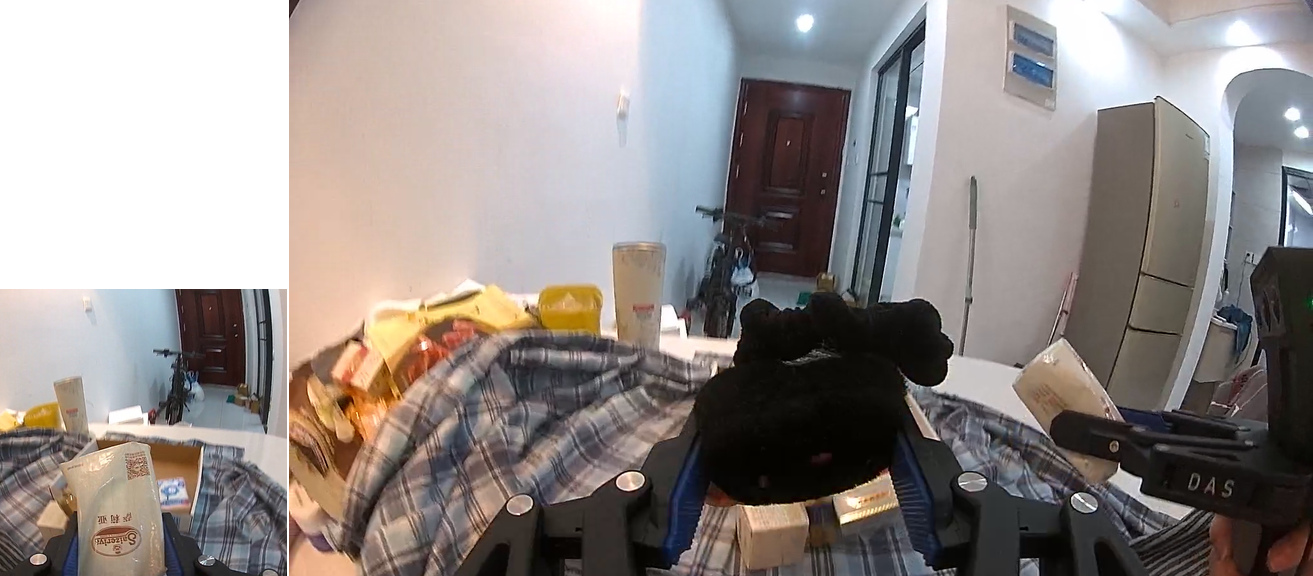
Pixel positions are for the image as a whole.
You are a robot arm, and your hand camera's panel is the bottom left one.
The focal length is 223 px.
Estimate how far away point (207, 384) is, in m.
3.762
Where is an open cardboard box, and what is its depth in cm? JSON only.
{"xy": [178, 465], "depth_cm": 43.7}
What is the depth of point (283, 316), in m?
0.884
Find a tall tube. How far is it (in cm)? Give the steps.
Location: (71, 407)
Opposite edges: (60, 409), (85, 404)
Apparent size = √((85 − 60)² + (409 − 404)²) = 25 px
Physical size ≈ 7.2 cm
Depth = focal length × physical size ÷ apparent size = 223 × 7.2 ÷ 25 = 64.2 cm
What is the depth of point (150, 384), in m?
2.411
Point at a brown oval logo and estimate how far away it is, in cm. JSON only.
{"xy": [116, 541], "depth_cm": 9.8}
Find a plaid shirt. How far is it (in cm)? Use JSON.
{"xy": [258, 508], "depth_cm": 29.3}
